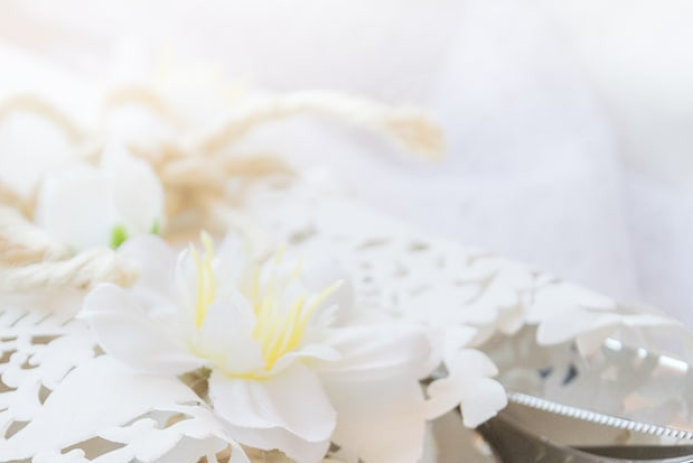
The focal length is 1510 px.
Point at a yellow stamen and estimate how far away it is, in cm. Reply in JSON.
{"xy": [204, 278], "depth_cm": 21.2}
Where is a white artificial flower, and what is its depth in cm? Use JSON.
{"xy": [277, 354], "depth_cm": 20.9}
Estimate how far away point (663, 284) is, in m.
0.275
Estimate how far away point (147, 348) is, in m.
0.203
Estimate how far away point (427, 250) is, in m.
0.251
